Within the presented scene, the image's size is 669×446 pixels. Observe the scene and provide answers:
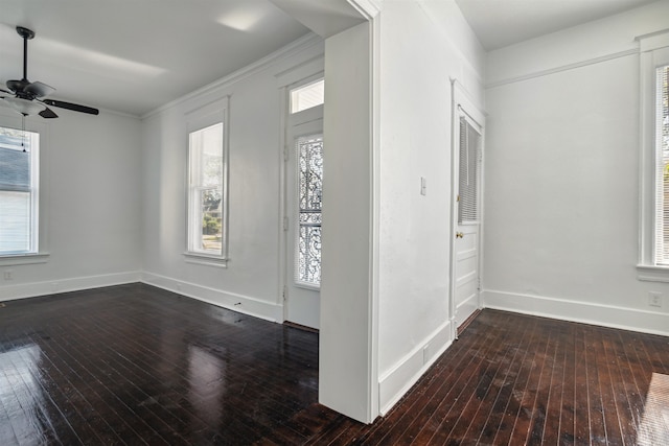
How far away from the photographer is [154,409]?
190 centimetres

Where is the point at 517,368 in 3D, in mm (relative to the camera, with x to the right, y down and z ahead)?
(1399, 1108, 2406)

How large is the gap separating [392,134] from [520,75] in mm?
2815

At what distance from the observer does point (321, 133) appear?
10.4 ft

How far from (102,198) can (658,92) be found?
7489 millimetres

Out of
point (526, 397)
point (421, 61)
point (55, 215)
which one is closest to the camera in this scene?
point (526, 397)

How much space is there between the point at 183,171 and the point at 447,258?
13.2 ft

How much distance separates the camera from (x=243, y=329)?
3307 mm

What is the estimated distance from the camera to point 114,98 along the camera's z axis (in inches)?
192

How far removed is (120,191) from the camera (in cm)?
557

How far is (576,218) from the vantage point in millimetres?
3434

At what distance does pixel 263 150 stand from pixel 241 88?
0.96 meters

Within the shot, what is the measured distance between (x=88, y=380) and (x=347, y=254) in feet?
6.91

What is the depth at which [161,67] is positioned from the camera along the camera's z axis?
386 centimetres

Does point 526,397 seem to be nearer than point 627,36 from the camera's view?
Yes

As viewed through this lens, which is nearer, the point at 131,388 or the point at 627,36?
the point at 131,388

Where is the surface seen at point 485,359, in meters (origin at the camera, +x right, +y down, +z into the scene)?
(1.22, 1.11, 2.56)

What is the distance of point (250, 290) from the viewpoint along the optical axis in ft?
12.6

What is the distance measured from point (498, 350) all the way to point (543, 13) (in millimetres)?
3334

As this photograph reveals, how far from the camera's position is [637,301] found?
313 centimetres

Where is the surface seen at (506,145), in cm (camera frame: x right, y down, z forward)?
(211, -95, 387)

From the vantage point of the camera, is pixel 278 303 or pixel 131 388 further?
pixel 278 303

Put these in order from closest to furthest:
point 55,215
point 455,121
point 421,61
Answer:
point 421,61, point 455,121, point 55,215
